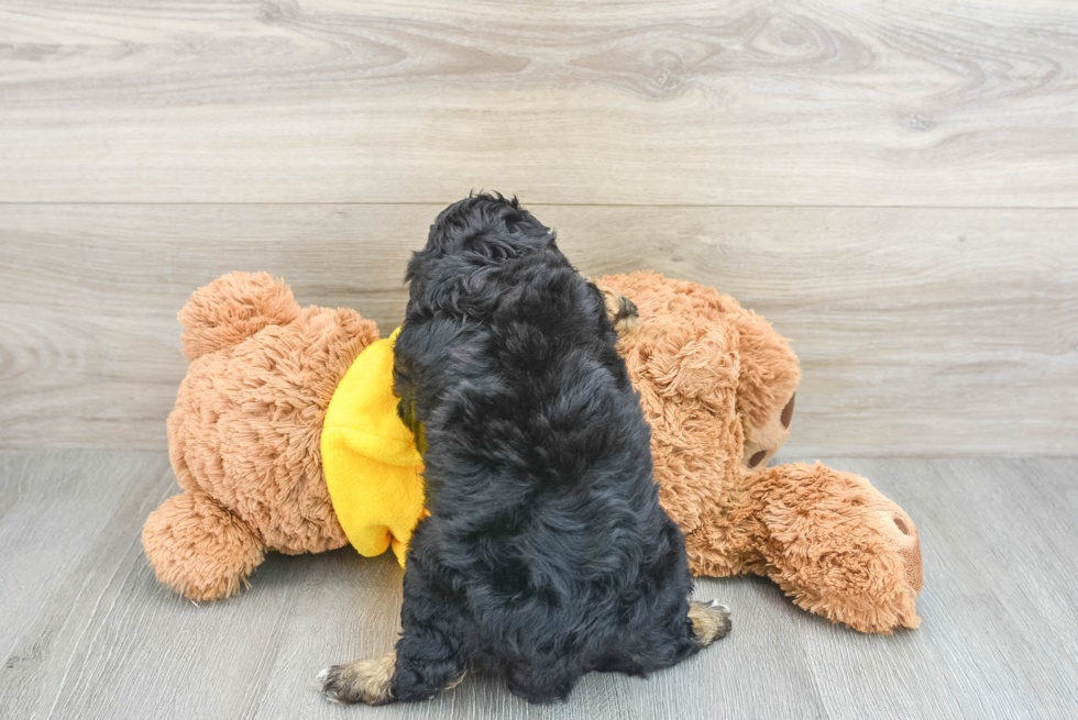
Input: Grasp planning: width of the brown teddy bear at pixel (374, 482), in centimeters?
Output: 22.1
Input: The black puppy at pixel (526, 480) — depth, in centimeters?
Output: 54.1
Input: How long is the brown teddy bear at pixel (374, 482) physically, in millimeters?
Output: 478
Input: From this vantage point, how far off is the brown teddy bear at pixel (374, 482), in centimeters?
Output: 63.8
